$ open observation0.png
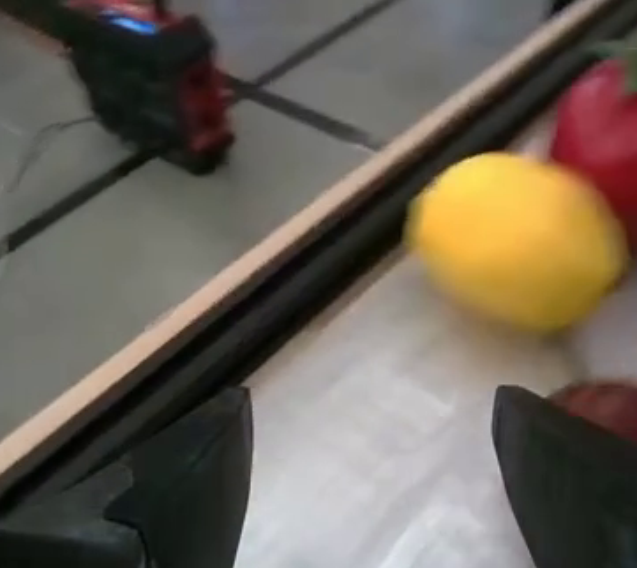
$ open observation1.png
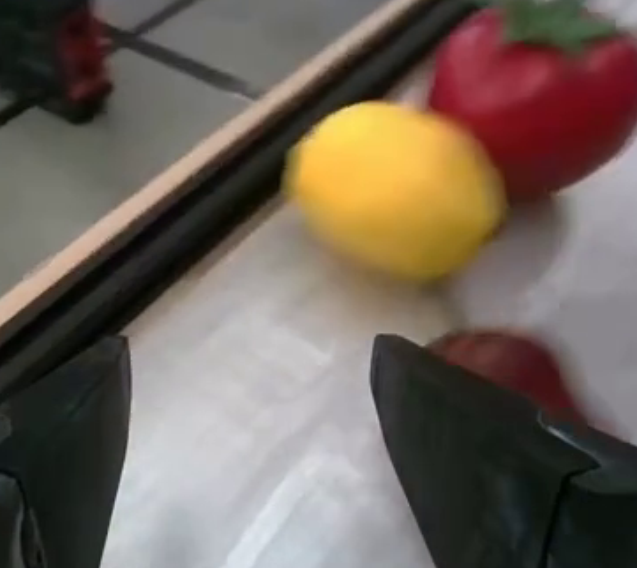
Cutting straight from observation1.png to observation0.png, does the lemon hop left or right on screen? right
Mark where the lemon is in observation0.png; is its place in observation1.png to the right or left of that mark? left
